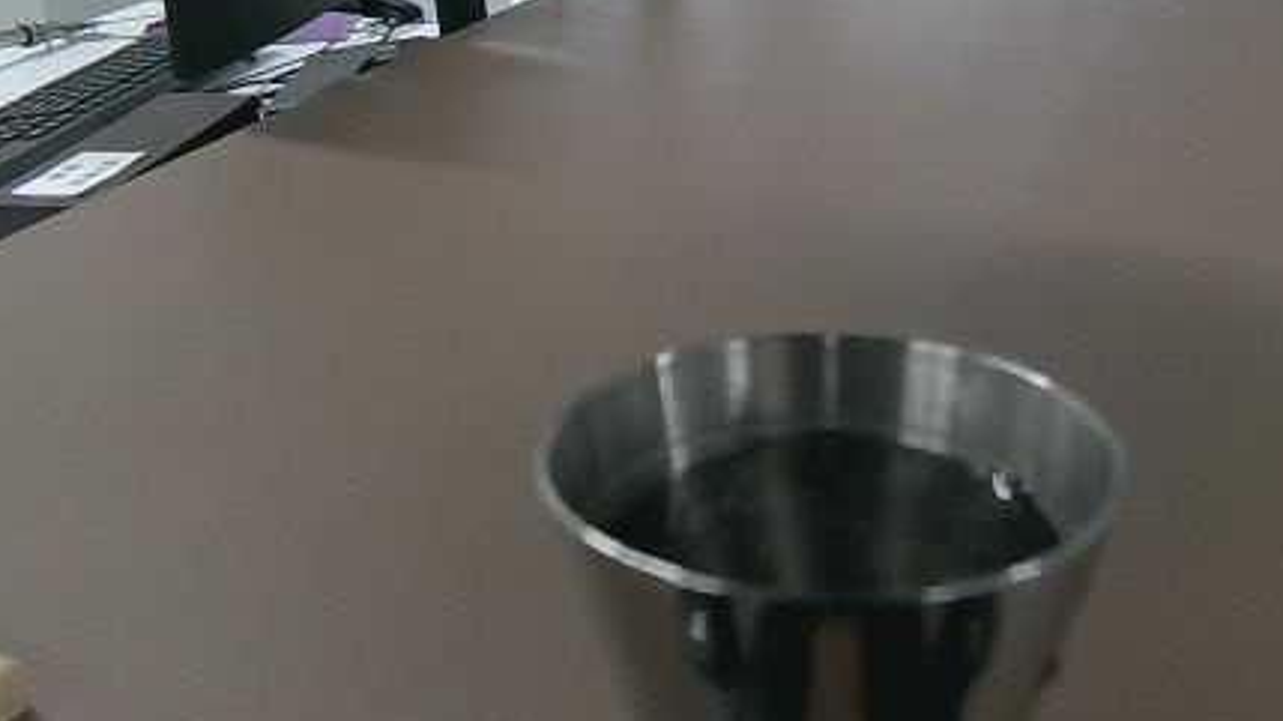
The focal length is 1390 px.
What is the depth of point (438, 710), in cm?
39.0
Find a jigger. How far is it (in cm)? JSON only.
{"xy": [841, 534], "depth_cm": 12.2}
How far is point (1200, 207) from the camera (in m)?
0.695
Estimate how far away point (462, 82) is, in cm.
96.5
